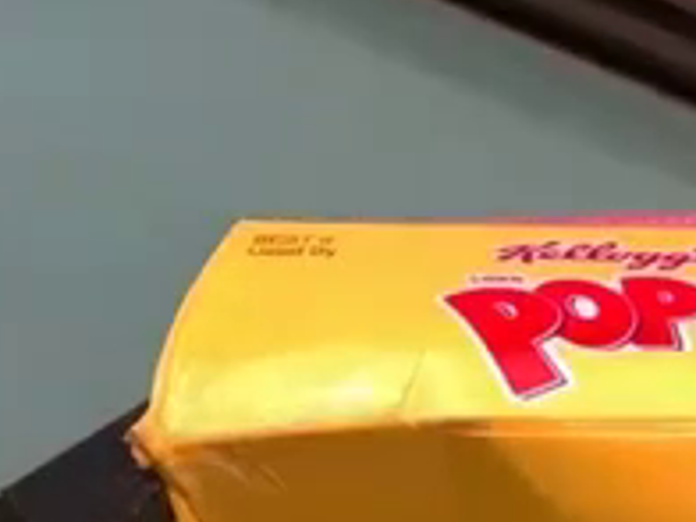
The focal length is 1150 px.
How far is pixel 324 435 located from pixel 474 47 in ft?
0.614

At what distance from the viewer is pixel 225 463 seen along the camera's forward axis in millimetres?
69

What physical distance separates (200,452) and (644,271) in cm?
3.3

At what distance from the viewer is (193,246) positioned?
24.1 centimetres

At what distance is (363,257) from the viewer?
8.8 cm

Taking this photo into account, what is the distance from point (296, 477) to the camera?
68 mm

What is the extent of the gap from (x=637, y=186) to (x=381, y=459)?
0.181 meters

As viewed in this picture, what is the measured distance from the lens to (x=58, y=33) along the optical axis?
250 millimetres

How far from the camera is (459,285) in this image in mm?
81

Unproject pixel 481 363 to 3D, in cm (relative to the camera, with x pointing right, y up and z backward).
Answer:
(0.8, -0.6, -7.0)

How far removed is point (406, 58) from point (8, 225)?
0.290 feet

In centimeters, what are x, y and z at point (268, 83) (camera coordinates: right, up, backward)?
(-1.6, 3.7, -24.6)

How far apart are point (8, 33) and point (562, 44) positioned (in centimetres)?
11.7

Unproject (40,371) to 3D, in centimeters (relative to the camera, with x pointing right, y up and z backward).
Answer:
(-6.0, -2.2, -24.0)

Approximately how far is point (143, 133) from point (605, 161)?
0.096m

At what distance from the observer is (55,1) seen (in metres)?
0.251

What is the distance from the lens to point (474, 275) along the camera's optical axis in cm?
8.2

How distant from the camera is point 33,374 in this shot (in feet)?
0.789
